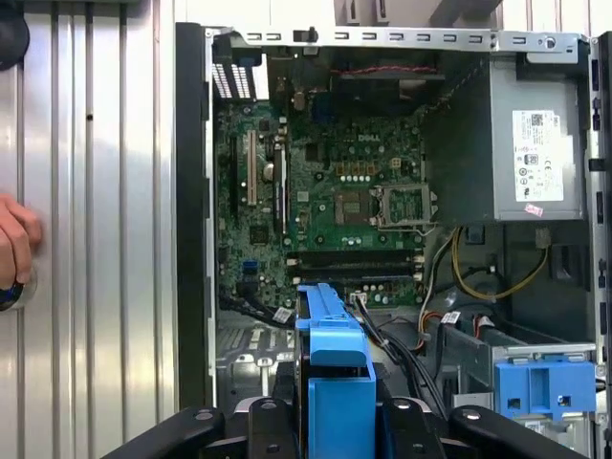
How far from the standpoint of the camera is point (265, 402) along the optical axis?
11.7 centimetres

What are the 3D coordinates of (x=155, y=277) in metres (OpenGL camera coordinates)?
(-0.179, -0.051, -0.453)

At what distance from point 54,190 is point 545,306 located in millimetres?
565

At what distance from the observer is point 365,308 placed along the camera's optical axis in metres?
0.45

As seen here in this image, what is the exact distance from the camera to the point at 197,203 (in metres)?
0.29

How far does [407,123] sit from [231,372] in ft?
1.13

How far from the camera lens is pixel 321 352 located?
0.392 ft

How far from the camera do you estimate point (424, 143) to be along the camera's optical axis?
1.523 feet

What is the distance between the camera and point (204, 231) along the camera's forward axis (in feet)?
0.94

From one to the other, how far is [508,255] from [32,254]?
573mm

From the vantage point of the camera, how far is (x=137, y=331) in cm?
45.0

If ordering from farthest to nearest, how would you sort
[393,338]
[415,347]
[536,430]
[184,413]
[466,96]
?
[415,347]
[393,338]
[466,96]
[536,430]
[184,413]

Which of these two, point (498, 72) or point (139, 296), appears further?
point (139, 296)

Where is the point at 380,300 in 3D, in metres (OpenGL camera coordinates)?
(0.090, -0.078, -0.450)

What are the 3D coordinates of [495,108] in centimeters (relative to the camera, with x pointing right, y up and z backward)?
(16.3, 10.8, -31.9)

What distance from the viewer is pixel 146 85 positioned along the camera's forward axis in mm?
460

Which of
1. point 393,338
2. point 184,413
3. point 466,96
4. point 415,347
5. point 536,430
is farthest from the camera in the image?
point 415,347

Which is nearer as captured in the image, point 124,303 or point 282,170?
point 282,170

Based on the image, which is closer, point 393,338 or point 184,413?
point 184,413

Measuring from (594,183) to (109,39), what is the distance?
0.54 meters

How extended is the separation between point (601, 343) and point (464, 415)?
11.20 inches

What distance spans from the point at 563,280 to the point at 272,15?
43.6cm

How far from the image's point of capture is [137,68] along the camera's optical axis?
1.508 feet
